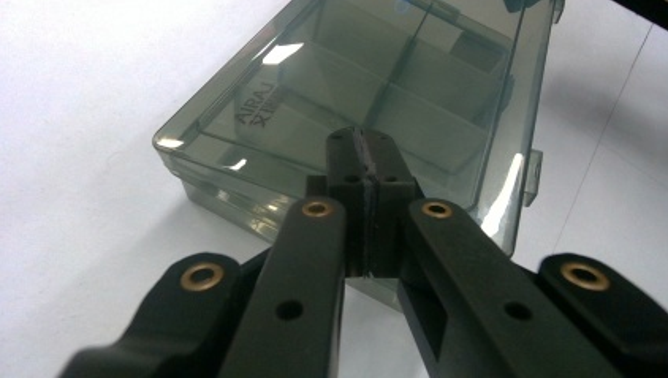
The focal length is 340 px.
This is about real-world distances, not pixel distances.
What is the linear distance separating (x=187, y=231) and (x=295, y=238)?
114 mm

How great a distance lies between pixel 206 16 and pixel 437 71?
176mm

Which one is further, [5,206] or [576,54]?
[576,54]

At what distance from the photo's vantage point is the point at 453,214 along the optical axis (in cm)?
8.0

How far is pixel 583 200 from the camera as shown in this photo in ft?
0.767

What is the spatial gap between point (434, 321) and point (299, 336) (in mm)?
37

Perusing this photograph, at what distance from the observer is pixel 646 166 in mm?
266

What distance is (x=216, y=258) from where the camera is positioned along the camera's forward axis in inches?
2.69

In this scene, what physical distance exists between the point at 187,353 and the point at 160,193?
0.142 m

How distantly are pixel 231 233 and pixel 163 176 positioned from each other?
1.86 inches

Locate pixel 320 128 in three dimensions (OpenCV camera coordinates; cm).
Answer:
(-0.9, -3.8, 21.8)

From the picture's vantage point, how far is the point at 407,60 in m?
0.268

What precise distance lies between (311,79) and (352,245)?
17.2 cm

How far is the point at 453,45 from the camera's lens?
0.953 feet

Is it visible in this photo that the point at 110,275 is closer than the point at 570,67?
Yes

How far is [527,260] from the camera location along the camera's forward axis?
200mm

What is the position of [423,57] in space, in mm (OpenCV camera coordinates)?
(72, -105, 274)

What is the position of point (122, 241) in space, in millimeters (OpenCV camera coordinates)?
(-97, 24, 157)

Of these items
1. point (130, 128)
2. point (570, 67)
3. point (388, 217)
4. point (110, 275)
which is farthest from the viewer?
point (570, 67)

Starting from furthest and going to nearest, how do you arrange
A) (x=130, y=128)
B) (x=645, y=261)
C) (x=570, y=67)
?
(x=570, y=67) → (x=645, y=261) → (x=130, y=128)

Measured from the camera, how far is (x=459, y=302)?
58mm

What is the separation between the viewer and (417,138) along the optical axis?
0.760ft

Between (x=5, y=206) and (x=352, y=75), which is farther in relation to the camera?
(x=352, y=75)
